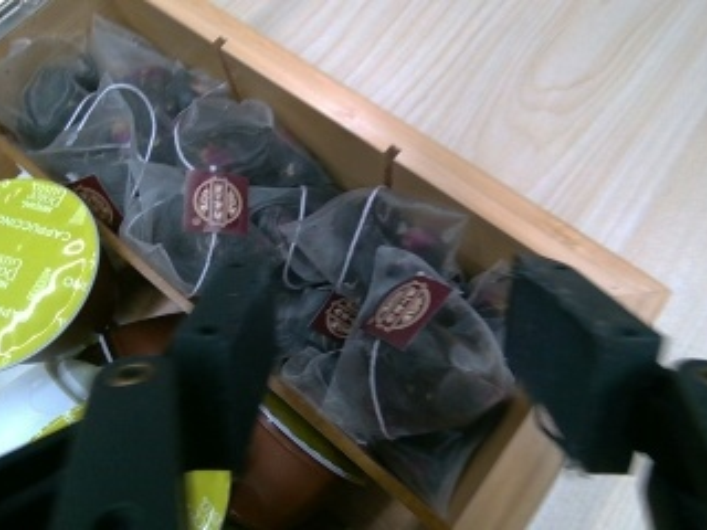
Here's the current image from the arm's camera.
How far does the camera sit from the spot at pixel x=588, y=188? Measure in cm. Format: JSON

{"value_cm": 21.2}

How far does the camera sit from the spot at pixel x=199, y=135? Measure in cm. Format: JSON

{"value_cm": 15.5}

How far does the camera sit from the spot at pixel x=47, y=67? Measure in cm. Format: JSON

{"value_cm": 17.0}

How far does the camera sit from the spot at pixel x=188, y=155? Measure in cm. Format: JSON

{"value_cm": 15.7}

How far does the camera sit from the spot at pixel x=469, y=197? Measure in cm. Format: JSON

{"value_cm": 13.1}

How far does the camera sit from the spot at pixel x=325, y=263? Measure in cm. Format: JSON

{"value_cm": 15.1}

